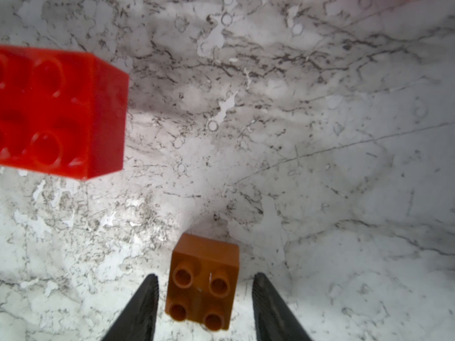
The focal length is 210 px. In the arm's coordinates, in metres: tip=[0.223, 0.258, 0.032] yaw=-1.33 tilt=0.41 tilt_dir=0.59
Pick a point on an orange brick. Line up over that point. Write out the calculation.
Orange brick: pixel (202, 297)
Spot straight below the gripper: (207, 288)
Error right in the picture ≈ -0.003 m
Error up in the picture ≈ -0.004 m
Picture right, in the arm's axes = (cos(yaw), sin(yaw)) = (cos(-1.33), sin(-1.33)) = (0.238, -0.971)
Picture up, in the arm's axes = (-sin(yaw), cos(yaw)) = (0.971, 0.238)
Move = error right * picture right + error up * picture up = -0.003 * (0.238, -0.971) + (-0.004) * (0.971, 0.238) = (-0.005, 0.002) m
Target = tip + move = (0.223, 0.258) + (-0.005, 0.002) = (0.218, 0.260) m
Distance to move = sqrt((-0.005)^2 + 0.002^2) = 0.005 m
Already lined up (within 0.02 m)? 0.005 < 0.02, so yes
